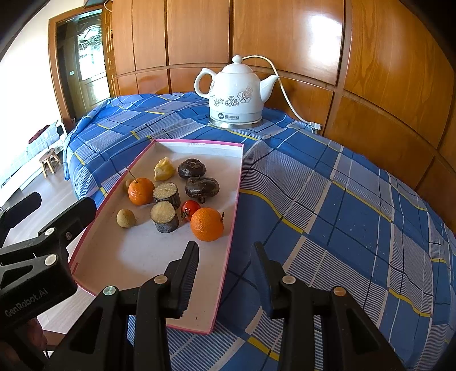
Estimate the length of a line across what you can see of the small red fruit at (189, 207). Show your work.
Real span ≈ 2.7 cm
Edge pixels: (181, 217), (195, 201)
Span in the image = sqrt((195 - 181)^2 + (217 - 201)^2) = 21 px
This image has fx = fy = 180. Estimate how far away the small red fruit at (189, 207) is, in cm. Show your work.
Depth = focal length * real span / span in the image = 180 * 2.7 / 21 = 23.1 cm
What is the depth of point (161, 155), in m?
0.335
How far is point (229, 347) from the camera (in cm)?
12.0
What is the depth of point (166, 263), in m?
0.186
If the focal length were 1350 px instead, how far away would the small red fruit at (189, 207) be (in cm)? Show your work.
Depth = focal length * real span / span in the image = 1350 * 2.7 / 21 = 173.6 cm
